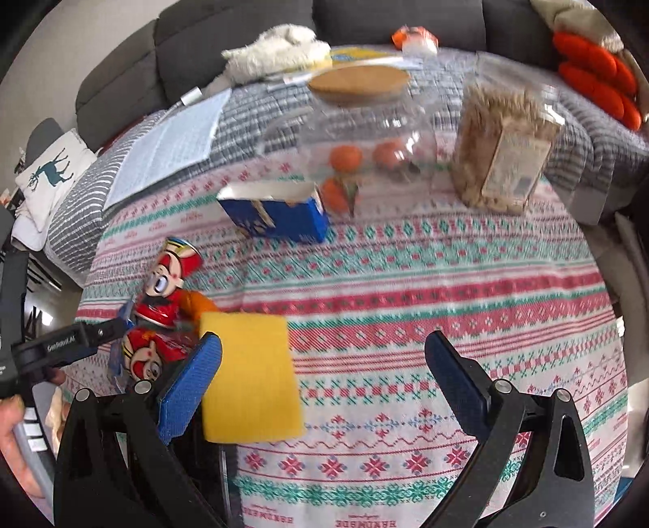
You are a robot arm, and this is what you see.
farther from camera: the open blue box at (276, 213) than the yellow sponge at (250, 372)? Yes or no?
Yes.
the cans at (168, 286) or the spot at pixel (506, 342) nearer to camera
The spot at pixel (506, 342).
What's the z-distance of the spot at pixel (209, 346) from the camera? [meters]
0.098 meters.
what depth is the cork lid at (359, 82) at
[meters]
0.149 meters.
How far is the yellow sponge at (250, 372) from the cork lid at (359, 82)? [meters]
0.214 meters.
